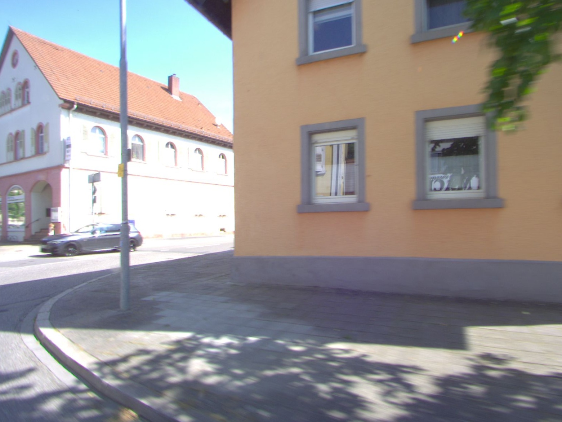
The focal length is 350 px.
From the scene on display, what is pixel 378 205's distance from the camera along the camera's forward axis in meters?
6.38

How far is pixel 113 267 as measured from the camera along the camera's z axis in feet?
37.1

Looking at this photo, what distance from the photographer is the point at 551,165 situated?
5.34 metres

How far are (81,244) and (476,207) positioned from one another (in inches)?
624

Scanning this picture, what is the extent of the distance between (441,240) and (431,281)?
0.70 m

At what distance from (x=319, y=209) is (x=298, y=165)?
968mm

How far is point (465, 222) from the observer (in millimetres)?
5794

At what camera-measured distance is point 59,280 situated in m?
9.00

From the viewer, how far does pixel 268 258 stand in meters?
7.14

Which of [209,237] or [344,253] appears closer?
[344,253]

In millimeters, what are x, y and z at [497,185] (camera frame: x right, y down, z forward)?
(3498, -393, 5603)

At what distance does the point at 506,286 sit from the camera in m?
5.50

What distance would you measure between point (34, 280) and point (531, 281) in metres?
10.6

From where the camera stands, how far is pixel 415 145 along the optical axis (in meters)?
6.15

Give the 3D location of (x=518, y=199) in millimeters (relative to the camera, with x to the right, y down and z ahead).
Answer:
(3784, -167, 5503)

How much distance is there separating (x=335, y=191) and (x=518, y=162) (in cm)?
310

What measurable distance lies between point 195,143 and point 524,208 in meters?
27.9

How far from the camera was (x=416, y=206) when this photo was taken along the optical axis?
6048mm

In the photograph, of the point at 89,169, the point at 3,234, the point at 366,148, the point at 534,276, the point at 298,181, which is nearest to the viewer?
the point at 534,276

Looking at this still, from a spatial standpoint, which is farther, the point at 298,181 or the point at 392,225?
the point at 298,181

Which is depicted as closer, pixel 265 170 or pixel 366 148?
pixel 366 148

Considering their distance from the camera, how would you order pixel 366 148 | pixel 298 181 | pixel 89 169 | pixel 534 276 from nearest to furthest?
pixel 534 276 < pixel 366 148 < pixel 298 181 < pixel 89 169

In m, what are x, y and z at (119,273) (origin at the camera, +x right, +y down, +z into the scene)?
(-4.21, 1.59, 9.41)
